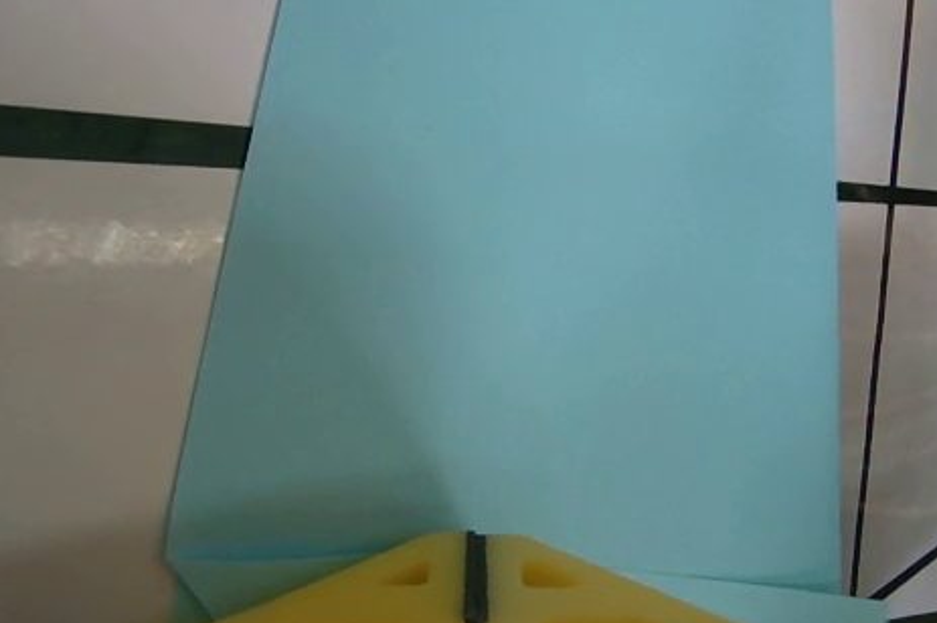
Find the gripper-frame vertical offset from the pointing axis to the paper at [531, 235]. up by 3.2 centimetres
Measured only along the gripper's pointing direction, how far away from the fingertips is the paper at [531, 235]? 2.6 centimetres
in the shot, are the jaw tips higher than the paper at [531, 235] no
